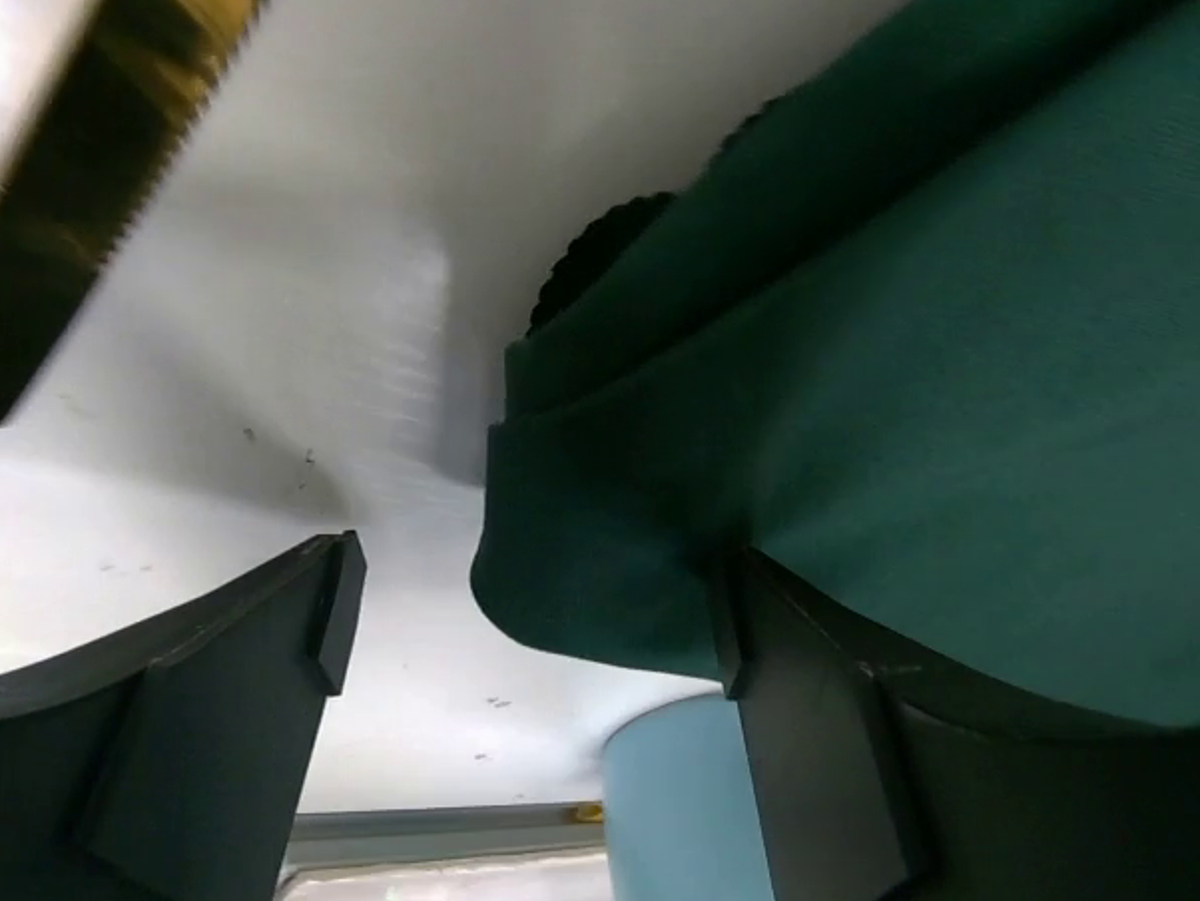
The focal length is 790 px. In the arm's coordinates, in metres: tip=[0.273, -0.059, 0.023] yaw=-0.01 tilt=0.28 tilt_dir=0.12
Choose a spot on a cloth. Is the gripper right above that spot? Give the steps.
Cloth: at (921, 383)
Spot straight below the gripper: (530, 557)
Error right in the image ≈ 0.064 m
Error up in the image ≈ 0.039 m
Image right, in the arm's axes = (cos(yaw), sin(yaw)) = (cos(-0.01), sin(-0.01)) = (1.000, -0.010)
Image up, in the arm's axes = (-sin(yaw), cos(yaw)) = (0.010, 1.000)
Move = error right * image right + error up * image up = 0.064 * (1.000, -0.010) + 0.039 * (0.010, 1.000) = (0.064, 0.038) m
Goal = tip + move = (0.273, -0.059) + (0.064, 0.038) = (0.337, -0.021) m
Distance to move = sqrt(0.064^2 + 0.038^2) = 0.074 m
Lined up (within 0.02 m)? 0.074 >= 0.02, so no
